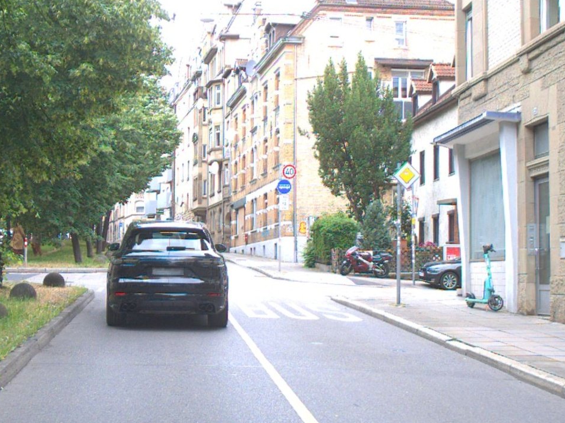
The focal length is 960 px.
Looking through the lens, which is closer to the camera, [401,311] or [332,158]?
[401,311]

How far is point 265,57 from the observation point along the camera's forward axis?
203ft

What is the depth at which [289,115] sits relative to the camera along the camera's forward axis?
177 feet

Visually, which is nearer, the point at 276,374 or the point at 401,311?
the point at 276,374

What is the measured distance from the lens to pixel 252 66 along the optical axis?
62655 mm

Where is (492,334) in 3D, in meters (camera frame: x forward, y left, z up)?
(14.86, -3.15, -1.77)

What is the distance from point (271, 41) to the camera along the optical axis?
191 ft

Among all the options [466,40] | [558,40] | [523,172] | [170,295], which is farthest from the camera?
[466,40]

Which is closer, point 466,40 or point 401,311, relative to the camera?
point 401,311

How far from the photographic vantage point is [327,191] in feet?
177

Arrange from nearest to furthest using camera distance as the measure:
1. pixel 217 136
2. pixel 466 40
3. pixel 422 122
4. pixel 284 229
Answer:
pixel 466 40, pixel 422 122, pixel 284 229, pixel 217 136

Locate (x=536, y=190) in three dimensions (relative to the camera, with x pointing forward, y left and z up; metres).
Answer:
(17.98, -4.57, 0.37)

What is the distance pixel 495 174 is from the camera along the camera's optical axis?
20411 mm

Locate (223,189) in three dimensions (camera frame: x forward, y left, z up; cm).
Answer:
(7492, 463, 162)

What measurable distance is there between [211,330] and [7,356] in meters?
5.32

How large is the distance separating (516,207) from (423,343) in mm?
5277

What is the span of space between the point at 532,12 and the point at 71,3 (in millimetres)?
9489

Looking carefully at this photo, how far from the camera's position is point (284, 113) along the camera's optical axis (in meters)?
54.3

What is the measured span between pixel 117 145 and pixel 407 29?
887 inches

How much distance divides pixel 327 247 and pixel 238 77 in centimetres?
3305

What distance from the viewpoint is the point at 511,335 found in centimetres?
1455

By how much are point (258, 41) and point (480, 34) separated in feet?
142

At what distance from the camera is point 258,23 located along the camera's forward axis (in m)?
63.2
